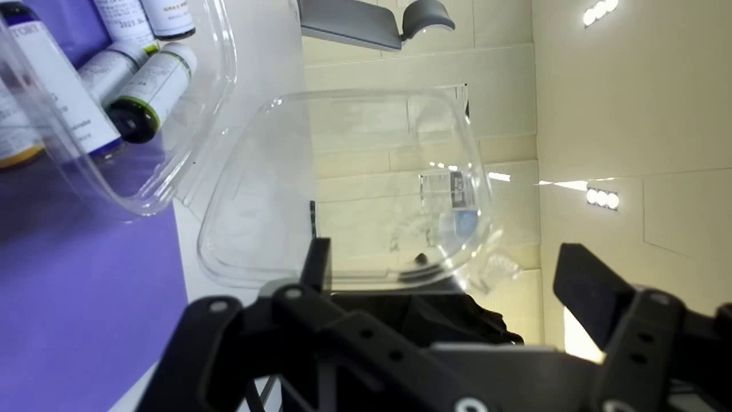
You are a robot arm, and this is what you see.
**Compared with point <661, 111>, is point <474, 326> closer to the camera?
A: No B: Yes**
B

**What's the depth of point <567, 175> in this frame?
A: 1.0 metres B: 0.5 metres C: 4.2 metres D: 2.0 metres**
C

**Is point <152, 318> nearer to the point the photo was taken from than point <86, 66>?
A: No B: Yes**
A

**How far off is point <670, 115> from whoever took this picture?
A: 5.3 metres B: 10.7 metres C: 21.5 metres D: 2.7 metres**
D

